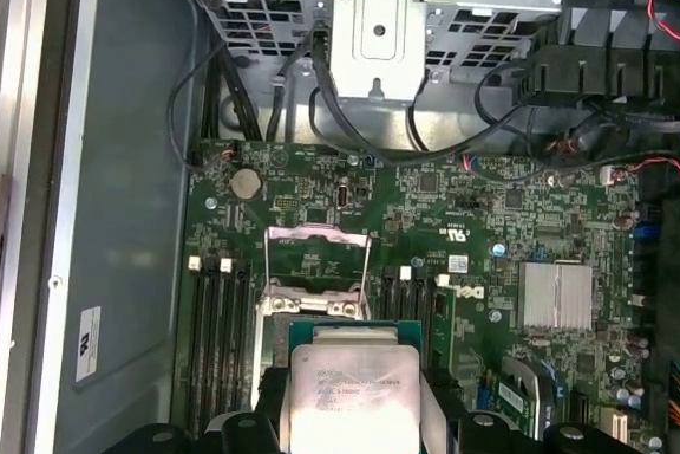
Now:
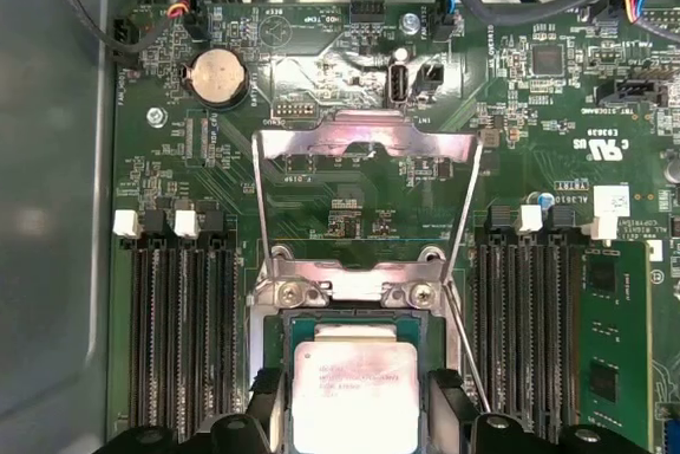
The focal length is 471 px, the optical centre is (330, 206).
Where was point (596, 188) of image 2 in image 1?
[450, 256]
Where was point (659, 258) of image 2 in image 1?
[482, 296]
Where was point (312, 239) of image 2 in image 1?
[292, 275]
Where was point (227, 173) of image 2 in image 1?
[248, 236]
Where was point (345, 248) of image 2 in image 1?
[309, 281]
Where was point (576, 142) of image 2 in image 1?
[441, 230]
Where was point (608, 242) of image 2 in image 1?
[443, 288]
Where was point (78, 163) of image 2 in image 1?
[171, 230]
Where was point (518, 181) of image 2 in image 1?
[408, 250]
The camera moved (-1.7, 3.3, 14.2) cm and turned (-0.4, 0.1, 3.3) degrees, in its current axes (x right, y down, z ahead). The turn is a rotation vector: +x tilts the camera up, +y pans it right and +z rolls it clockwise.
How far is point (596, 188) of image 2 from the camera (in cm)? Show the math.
Match in image 1: (450, 256)
Lens distortion: small
Without the rotation = (450, 256) rotated by (0.4, -0.1, -3.3) degrees = (452, 246)
Shift in x = 452 − 596 = -144 px
Pixels from centre = 452 − 330 = 122 px
Depth = (focal length × move right − pixels from centre × move ahead) / shift = (471 × (-1.7) − 122 × 14.2) / (-144) = (-800.7 − 1732.4) / (-144) = -2533.1 / (-144) = 17.6 cm
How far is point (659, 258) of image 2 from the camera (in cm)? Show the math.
Match in image 1: (482, 296)
Lens distortion: small
Without the rotation = (482, 296) rotated by (0.4, -0.1, -3.3) degrees = (486, 284)
Shift in x = 486 − 659 = -173 px
Pixels from centre = 486 − 330 = 156 px
Depth = (focal length × move right − pixels from centre × move ahead) / shift = (471 × (-1.7) − 156 × 14.2) / (-173) = (-800.7 − 2215.2) / (-173) = -3015.9 / (-173) = 17.4 cm
